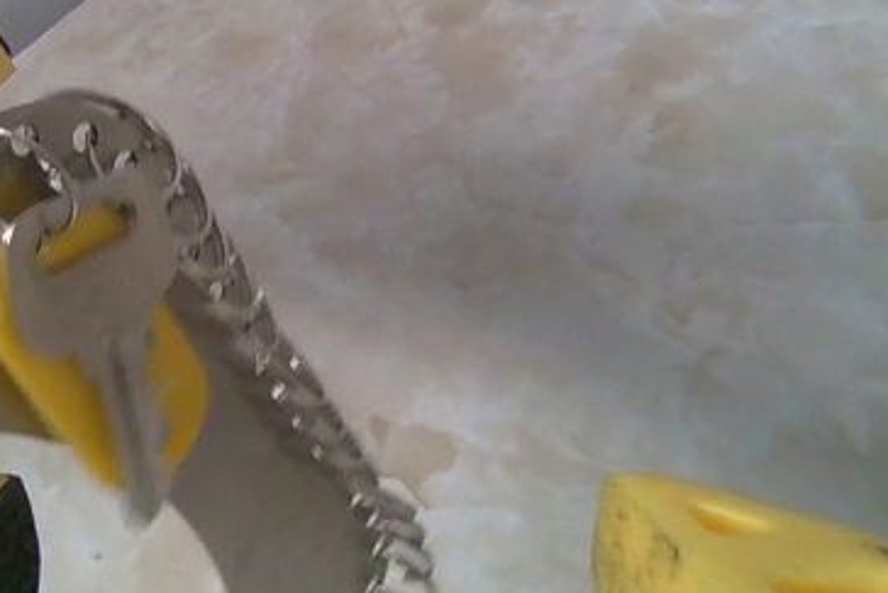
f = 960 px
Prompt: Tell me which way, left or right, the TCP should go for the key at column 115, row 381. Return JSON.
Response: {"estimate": "left"}

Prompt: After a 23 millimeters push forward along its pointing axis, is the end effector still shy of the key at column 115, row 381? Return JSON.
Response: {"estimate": true}

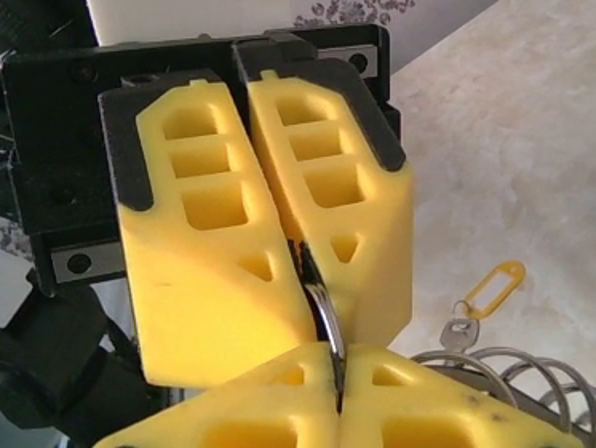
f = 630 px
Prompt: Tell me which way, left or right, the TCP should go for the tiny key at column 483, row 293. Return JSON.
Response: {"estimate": "right"}

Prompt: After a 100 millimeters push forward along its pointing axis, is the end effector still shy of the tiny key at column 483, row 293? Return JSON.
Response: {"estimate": true}

